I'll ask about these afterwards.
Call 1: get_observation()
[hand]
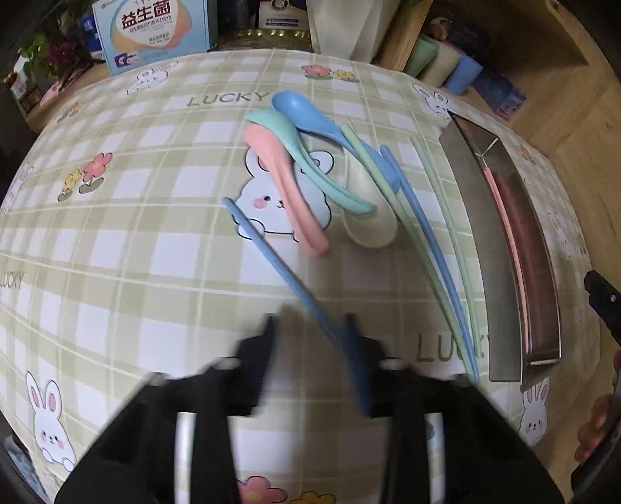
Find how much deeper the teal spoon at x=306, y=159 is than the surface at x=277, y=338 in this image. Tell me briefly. Around 1.3 inches deeper.
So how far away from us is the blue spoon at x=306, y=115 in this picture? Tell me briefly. About 7.4 inches from the camera.
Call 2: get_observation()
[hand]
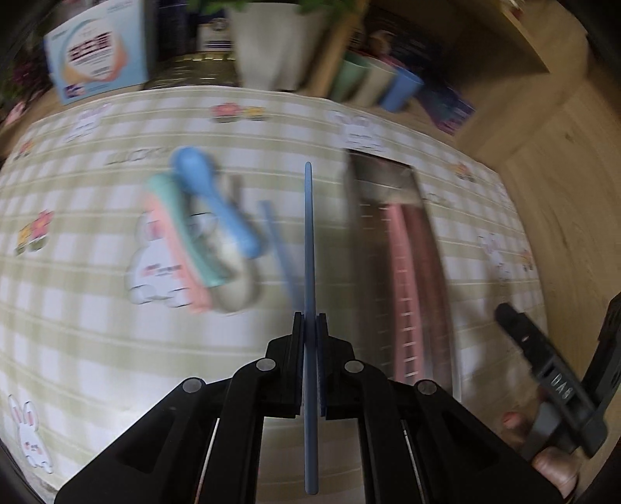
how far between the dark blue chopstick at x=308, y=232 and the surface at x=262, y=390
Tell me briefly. Around 4.2 inches, point to point.
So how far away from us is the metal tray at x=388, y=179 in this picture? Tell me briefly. Roughly 11.1 inches.
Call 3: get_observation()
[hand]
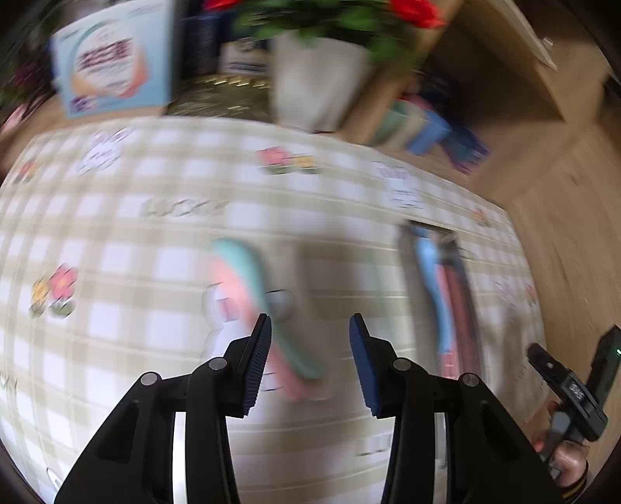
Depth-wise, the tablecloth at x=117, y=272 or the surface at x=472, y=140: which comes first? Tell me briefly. The tablecloth at x=117, y=272, it seems.
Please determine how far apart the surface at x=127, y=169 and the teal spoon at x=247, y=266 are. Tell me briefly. Straight line: 8.0 inches.
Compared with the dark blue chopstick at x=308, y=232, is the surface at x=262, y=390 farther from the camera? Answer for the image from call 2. no
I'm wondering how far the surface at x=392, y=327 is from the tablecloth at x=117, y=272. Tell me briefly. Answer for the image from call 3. About 11.1 inches apart.
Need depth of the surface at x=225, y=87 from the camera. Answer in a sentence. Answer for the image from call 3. The camera is 15.4 inches from the surface at x=225, y=87.
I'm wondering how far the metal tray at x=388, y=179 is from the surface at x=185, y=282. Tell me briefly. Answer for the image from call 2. About 10.1 inches.
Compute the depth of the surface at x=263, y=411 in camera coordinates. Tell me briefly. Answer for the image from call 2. Approximately 2.6 inches.
